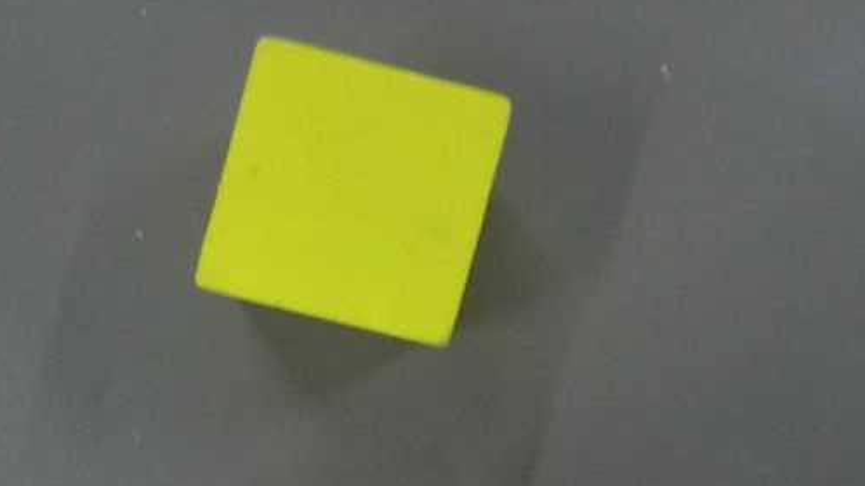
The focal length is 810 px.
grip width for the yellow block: 49 mm
